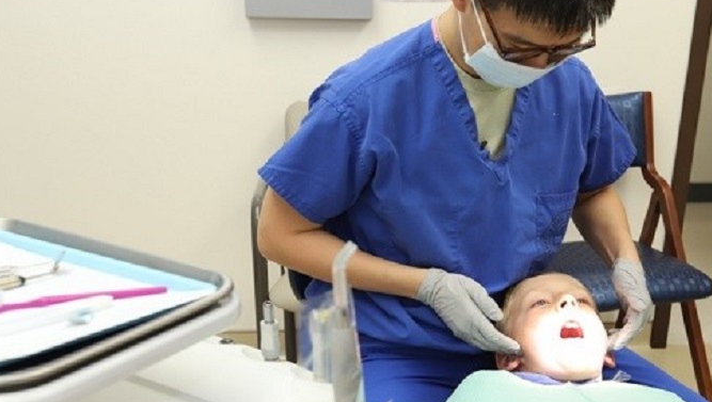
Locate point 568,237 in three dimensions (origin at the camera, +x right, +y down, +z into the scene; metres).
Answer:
(0.71, 0.12, 2.50)

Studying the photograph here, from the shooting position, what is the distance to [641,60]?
95.0 inches

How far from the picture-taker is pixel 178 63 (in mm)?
2364

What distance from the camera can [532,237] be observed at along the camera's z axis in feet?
4.22

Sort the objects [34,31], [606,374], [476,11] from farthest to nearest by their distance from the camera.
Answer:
[34,31]
[606,374]
[476,11]

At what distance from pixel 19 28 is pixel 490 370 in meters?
1.87

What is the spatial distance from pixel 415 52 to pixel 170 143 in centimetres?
141

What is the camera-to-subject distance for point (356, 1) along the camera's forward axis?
90.5 inches

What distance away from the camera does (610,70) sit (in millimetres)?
2429

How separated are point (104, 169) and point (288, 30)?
0.76m

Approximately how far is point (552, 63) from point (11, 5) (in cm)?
185

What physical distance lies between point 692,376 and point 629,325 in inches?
51.4

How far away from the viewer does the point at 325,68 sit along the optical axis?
240 cm

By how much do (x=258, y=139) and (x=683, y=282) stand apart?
1.34 m

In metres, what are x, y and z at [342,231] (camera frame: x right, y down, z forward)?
(-0.02, 0.05, 1.31)

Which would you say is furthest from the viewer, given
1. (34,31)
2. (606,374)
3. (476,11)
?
(34,31)

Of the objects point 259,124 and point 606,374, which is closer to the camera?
point 606,374

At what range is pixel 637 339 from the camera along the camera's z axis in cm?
270

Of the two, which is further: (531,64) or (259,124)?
(259,124)

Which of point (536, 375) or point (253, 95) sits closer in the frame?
point (536, 375)

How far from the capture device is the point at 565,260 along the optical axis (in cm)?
212

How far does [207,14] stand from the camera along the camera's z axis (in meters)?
2.32

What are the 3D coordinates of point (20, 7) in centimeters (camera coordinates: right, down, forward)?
(-103, -60, 232)
